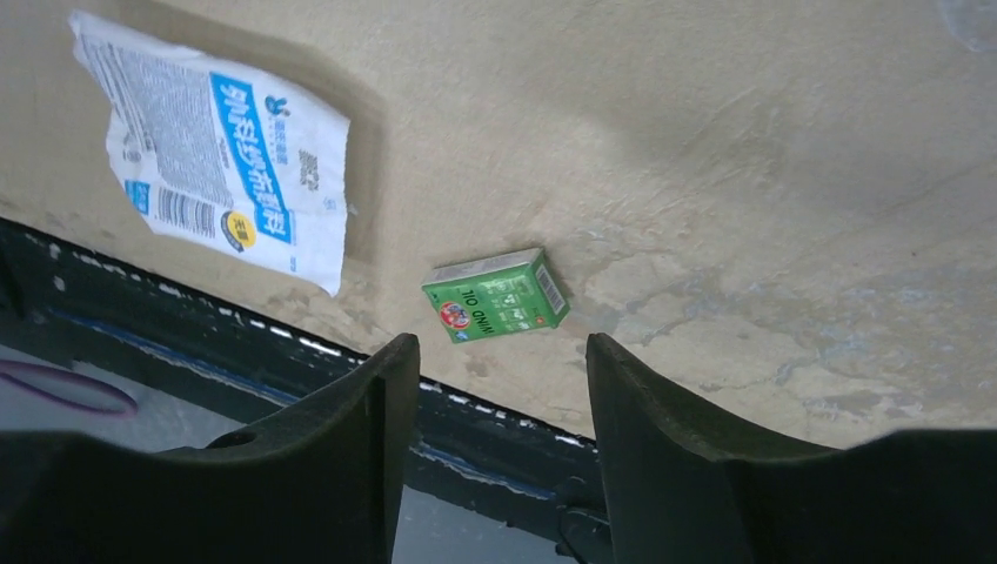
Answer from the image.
Question: What's the camera's distance to the small green oil box @ (496, 296) (millimeters)?
Answer: about 220 mm

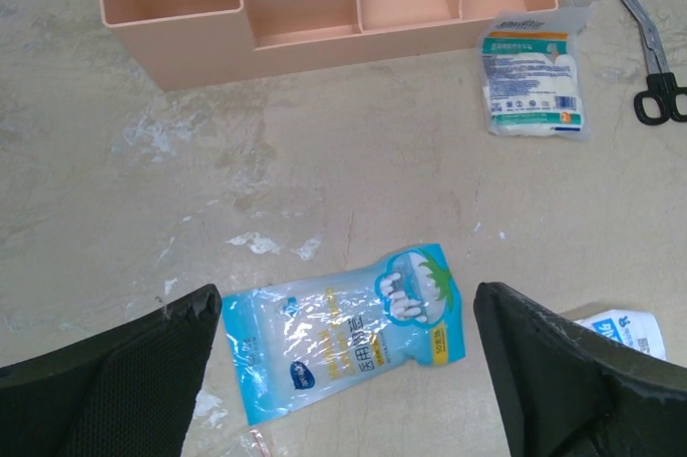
Question: What's the camera's distance to the blue packet @ (323, 331) (millimeters)?
Answer: about 313 mm

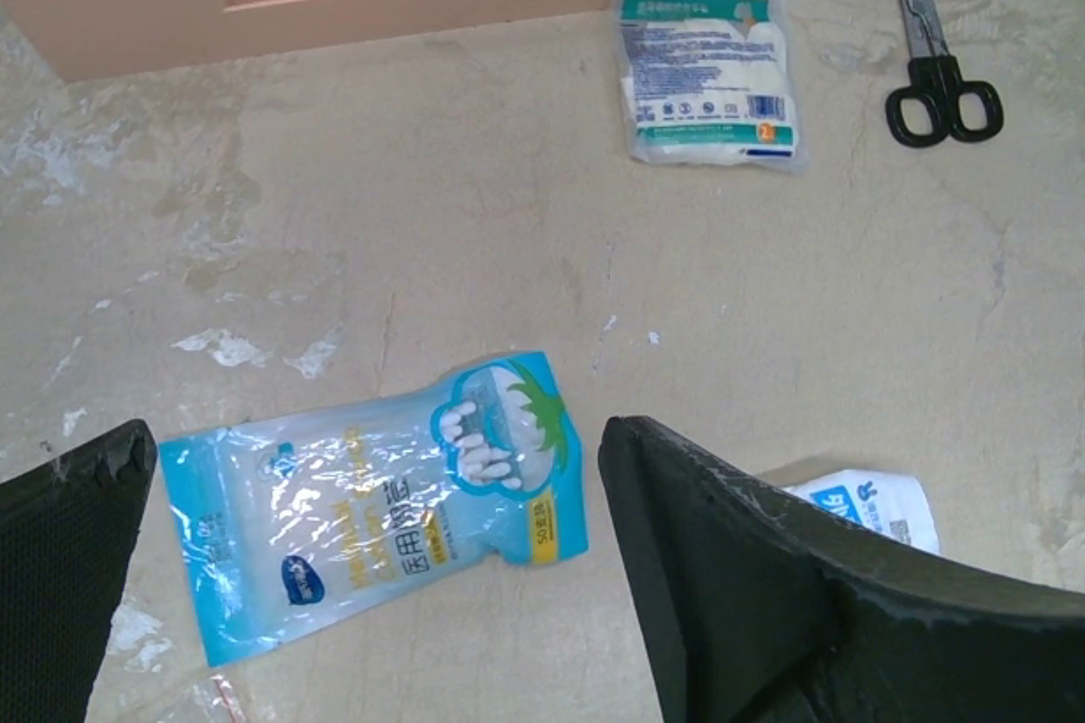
Question: What's the camera's distance to the blue packet @ (345, 502) (millimeters)?
Answer: about 314 mm

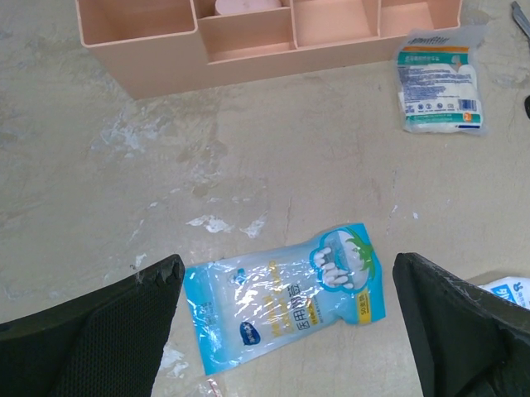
Question: What's the camera's distance to the glossy blue packet @ (266, 297) (millimeters)?
Answer: about 310 mm

